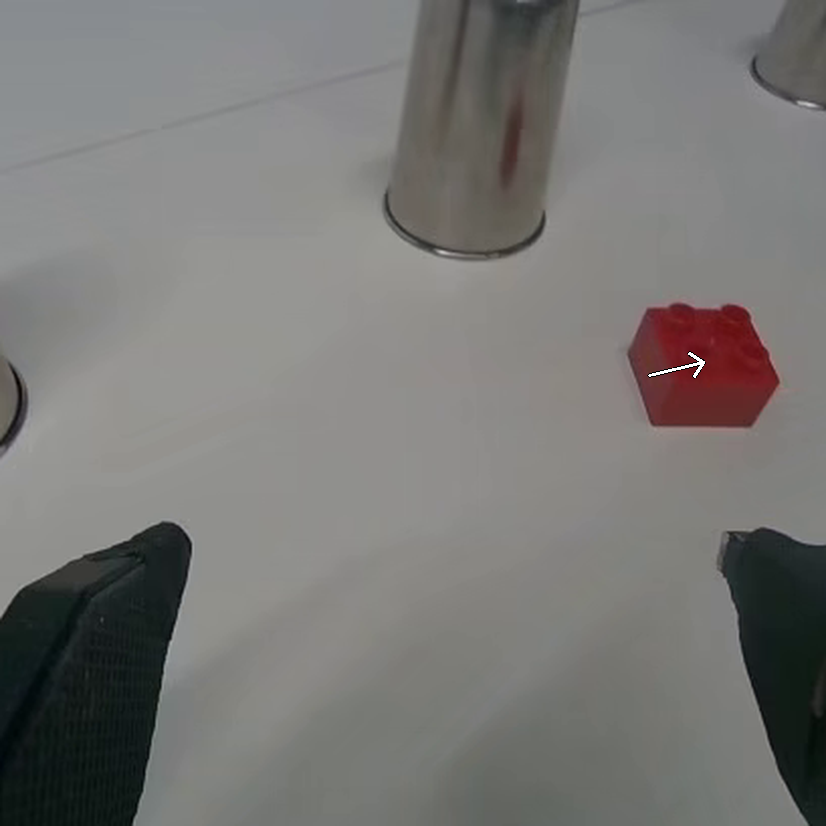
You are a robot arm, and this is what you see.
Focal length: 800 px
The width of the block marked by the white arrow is 39mm.
